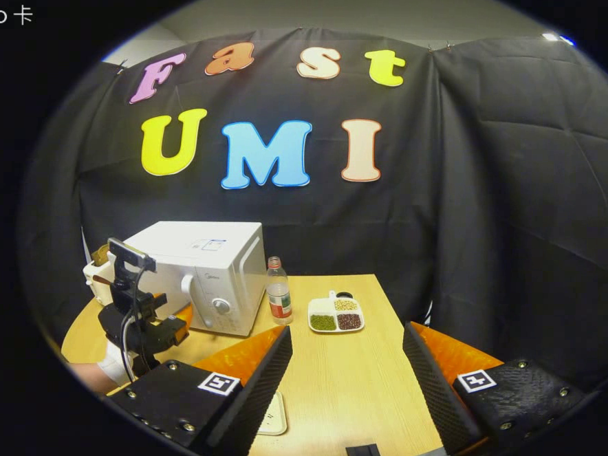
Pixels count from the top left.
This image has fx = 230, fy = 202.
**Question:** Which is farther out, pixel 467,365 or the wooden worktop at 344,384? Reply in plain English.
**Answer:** The wooden worktop at 344,384 is the farther one.

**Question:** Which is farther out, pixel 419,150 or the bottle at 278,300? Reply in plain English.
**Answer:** Pixel 419,150 is the farther one.

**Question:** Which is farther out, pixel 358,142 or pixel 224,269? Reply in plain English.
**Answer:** Pixel 358,142 is the farther one.

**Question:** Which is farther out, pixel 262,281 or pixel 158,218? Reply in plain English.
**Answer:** Pixel 158,218 is the farther one.

